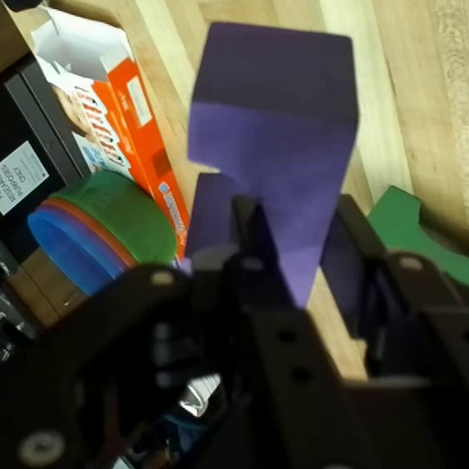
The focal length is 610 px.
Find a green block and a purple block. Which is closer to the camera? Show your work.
Green block: pixel (396, 213), depth ≈ 31.2 cm
Purple block: pixel (273, 105), depth ≈ 14.6 cm
Comparison: 14.6 < 31.2
Closer: purple block
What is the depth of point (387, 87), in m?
0.28
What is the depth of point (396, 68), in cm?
26.8
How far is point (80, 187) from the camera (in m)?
0.49
